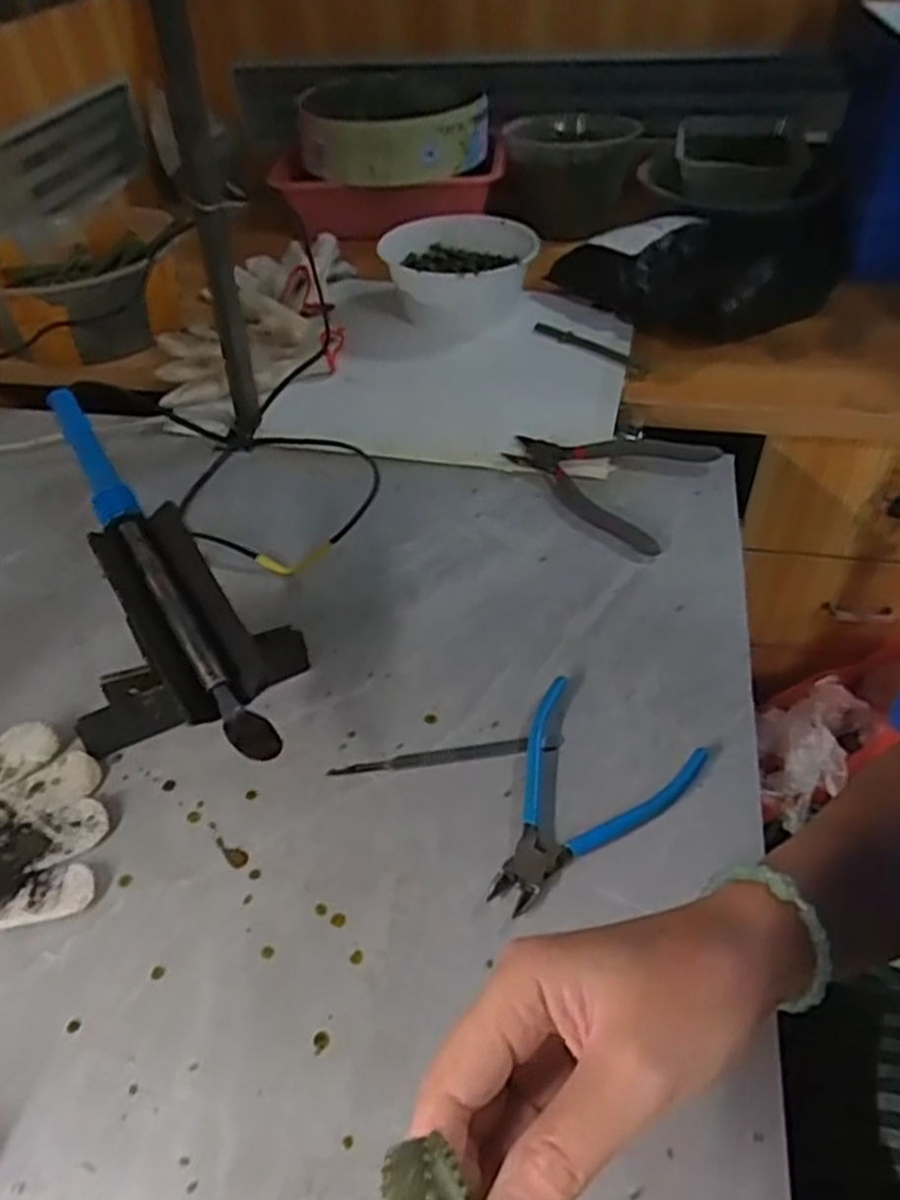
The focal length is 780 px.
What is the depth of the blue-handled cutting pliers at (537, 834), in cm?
44.5
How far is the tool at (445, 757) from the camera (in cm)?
47.5
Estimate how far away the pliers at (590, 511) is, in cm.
66.4
